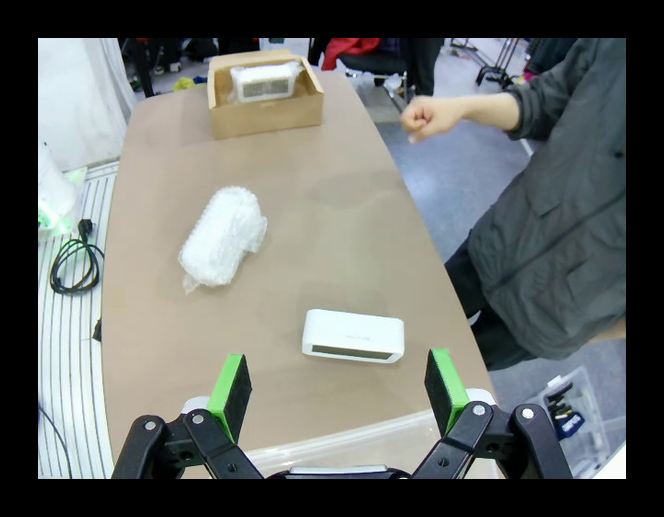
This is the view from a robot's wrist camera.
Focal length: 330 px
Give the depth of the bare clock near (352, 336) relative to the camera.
approximately 42.3 cm

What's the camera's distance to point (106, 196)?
approximately 73.7 cm

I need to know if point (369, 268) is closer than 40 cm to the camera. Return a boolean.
false

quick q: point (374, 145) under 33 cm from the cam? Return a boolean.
false

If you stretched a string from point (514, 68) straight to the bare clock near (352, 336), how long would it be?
approximately 402.1 cm

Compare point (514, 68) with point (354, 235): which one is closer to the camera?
point (354, 235)

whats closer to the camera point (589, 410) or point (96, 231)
point (96, 231)

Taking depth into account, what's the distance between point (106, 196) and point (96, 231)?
approximately 11.4 cm

